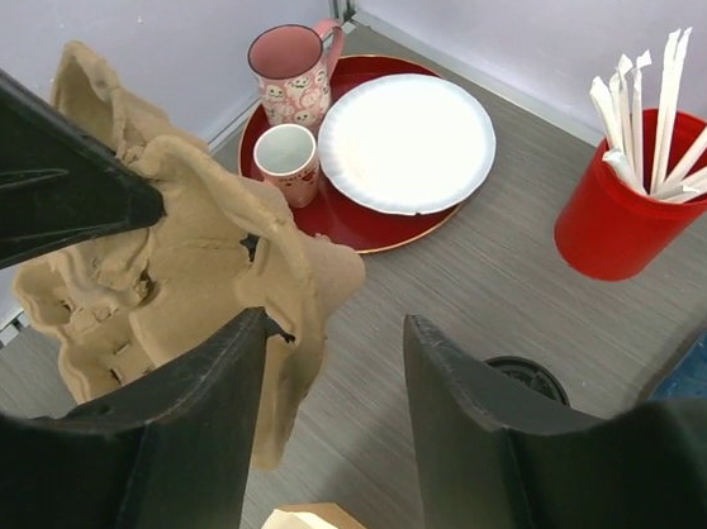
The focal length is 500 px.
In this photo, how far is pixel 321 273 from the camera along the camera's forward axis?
0.153 m

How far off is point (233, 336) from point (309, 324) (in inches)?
1.23

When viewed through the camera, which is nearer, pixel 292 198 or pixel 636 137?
pixel 636 137

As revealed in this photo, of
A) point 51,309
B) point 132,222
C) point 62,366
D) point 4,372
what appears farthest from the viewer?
point 4,372

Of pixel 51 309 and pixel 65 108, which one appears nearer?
pixel 65 108

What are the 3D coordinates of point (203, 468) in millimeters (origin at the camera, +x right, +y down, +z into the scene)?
(-26, 35, 84)

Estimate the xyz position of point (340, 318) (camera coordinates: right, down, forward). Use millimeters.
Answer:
(-15, 60, 549)

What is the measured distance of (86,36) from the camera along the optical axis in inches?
19.99

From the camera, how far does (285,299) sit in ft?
0.575

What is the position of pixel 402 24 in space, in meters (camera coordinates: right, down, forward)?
(0.073, -0.359, 0.743)

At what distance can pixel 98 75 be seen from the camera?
18.5 cm

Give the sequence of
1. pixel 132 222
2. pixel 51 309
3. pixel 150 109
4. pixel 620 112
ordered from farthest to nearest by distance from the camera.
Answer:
pixel 51 309
pixel 620 112
pixel 150 109
pixel 132 222

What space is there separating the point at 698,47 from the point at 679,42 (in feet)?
0.391

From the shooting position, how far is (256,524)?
0.468 m

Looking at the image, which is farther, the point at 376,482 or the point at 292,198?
the point at 292,198

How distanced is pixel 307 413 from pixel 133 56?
447 millimetres

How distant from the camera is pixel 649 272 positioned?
0.545 metres

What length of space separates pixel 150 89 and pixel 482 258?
45.2 cm

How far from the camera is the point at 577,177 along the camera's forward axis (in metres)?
0.603

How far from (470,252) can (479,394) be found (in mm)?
500

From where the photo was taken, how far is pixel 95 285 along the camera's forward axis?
0.194m

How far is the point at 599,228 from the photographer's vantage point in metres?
0.479

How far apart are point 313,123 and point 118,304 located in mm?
462
